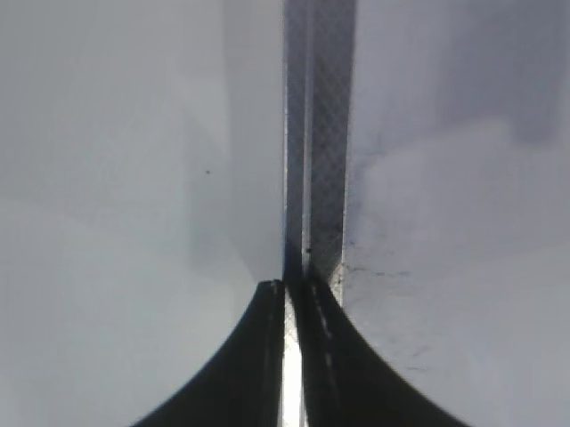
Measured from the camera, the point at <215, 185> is 0.116 metres away.
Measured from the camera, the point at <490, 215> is 0.117 metres away.
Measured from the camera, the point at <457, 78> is 0.108 metres away.
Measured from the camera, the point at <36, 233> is 0.127 metres away.
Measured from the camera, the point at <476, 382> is 0.132 metres away.
